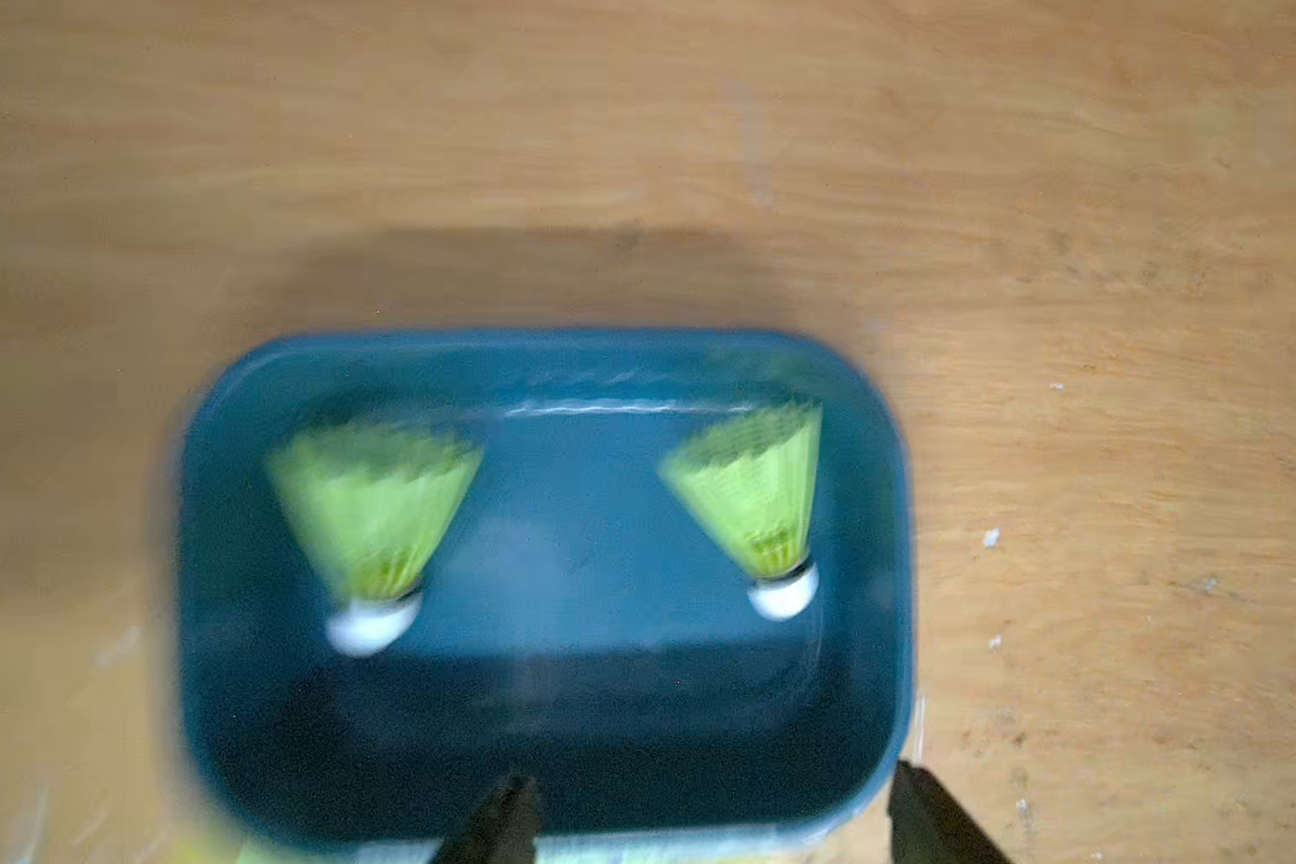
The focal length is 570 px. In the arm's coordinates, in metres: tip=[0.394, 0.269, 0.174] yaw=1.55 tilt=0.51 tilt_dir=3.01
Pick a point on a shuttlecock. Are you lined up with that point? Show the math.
Shuttlecock: at (743, 470)
Going straight down, the gripper lands at: (673, 619)
Gap right in the picture ≈ 0.024 m
Gap up in the picture ≈ 0.060 m
Picture right, in the arm's axes = (cos(yaw), sin(yaw)) = (cos(1.55), sin(1.55)) = (0.021, 1.000)
Picture up, in the arm's axes = (-sin(yaw), cos(yaw)) = (-1.000, 0.021)
Move = gap right · picture right + gap up · picture up = 0.024 · (0.021, 1.000) + 0.060 · (-1.000, 0.021) = (-0.059, 0.025) m
Target = tip + move = (0.394, 0.269) + (-0.059, 0.025) = (0.335, 0.294) m
Length of the move = √((-0.059)² + 0.025²) = 0.064 m
Lined up (within 0.02 m)? 0.064 ≥ 0.02, so no
